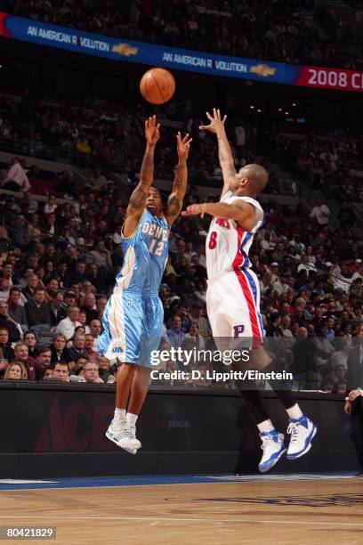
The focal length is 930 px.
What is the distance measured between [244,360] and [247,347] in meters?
0.10

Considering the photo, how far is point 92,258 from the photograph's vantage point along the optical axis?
16062 mm

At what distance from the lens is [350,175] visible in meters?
27.0

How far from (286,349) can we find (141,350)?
5.31m

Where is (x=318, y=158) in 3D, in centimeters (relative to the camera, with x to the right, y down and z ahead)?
(406, -335, 2745)

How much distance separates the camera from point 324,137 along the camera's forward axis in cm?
2978

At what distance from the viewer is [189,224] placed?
1964 centimetres

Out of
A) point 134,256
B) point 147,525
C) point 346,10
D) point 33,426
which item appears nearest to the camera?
point 147,525

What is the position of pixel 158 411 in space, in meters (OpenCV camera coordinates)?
(-0.28, 1.72, 11.49)

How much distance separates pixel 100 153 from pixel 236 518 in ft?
53.7

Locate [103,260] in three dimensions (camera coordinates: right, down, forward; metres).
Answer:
(-1.35, -0.21, 16.08)

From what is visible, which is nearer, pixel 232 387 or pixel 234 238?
pixel 234 238

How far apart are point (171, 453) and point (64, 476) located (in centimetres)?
148

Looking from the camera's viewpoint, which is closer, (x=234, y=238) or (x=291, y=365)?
(x=234, y=238)

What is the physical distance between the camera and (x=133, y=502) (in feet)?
26.8

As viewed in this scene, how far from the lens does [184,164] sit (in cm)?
847

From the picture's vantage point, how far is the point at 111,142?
76.4 ft

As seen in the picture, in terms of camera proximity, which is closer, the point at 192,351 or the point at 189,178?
the point at 192,351

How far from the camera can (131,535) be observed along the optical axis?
5.98 metres

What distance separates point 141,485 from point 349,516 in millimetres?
3227

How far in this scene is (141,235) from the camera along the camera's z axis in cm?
841

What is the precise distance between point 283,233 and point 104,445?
480 inches

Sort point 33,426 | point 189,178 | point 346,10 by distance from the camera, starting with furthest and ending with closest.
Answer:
point 346,10
point 189,178
point 33,426
